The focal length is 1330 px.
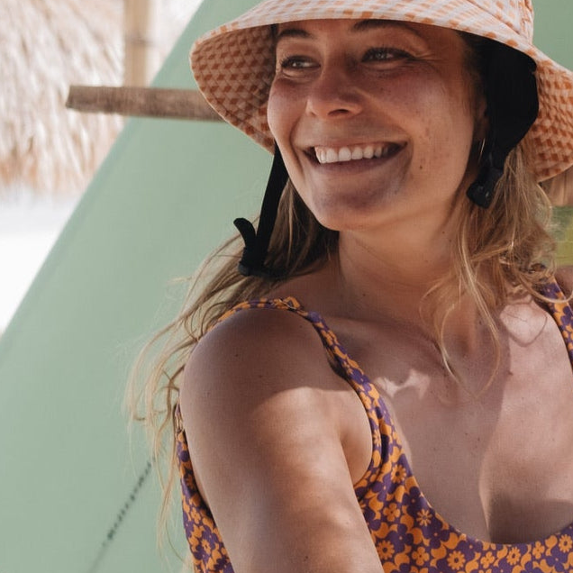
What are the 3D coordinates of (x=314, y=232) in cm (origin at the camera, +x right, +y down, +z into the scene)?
(3, -6, 137)

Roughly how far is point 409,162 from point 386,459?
0.28 metres

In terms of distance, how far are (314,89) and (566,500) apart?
0.45 m

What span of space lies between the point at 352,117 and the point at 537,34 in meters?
0.86

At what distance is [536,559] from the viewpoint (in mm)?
1170

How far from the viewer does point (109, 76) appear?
6287 millimetres

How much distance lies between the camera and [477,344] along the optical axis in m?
1.32

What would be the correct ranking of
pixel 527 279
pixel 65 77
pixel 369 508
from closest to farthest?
pixel 369 508
pixel 527 279
pixel 65 77

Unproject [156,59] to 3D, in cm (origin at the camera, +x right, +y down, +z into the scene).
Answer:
(-41, -72, 419)

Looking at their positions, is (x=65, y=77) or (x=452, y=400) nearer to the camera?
(x=452, y=400)

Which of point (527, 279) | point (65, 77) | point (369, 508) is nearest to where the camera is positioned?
point (369, 508)

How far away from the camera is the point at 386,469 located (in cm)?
115

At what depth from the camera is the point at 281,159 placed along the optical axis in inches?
53.0

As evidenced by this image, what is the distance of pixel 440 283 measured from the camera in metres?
1.32

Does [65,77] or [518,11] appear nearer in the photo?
[518,11]

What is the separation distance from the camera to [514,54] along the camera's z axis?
4.28 ft

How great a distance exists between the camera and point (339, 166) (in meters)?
1.21

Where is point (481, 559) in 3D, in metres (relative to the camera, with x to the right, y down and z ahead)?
(0.17, 0.24, 1.15)

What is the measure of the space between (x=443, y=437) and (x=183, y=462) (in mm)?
240

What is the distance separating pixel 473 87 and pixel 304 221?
0.23m

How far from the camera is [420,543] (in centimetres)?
115

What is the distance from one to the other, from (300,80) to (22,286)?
73.3 feet

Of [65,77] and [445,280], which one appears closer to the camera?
[445,280]
